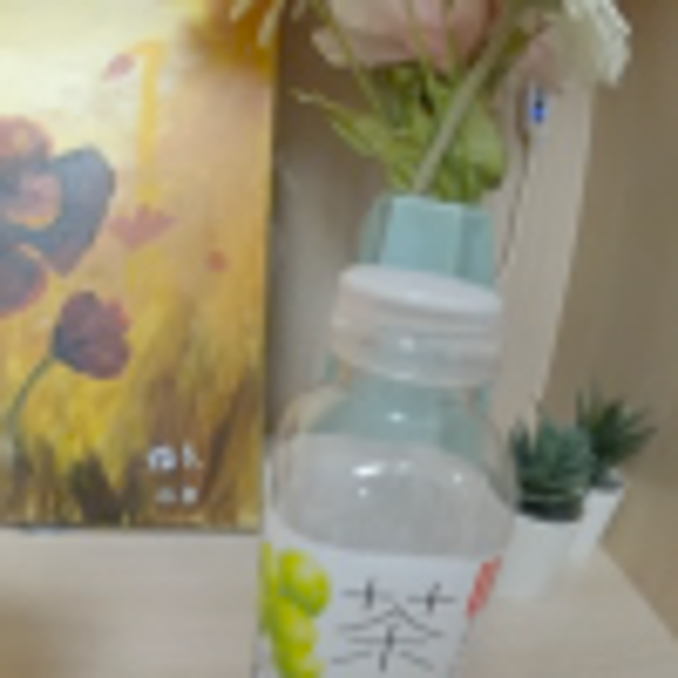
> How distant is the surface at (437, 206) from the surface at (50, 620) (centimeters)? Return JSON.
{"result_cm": 27.4}
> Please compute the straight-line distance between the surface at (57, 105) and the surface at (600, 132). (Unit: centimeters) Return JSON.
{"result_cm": 37.2}
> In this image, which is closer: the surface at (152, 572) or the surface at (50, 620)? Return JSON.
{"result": "surface at (50, 620)"}
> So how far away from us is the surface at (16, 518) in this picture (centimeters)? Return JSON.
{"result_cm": 30.1}
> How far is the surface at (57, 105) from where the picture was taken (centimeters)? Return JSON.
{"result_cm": 29.3}
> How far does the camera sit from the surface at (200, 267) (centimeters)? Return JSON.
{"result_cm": 31.5}
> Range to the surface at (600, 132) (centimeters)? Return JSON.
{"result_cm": 40.9}
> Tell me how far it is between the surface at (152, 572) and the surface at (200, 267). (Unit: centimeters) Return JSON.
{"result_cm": 16.9}
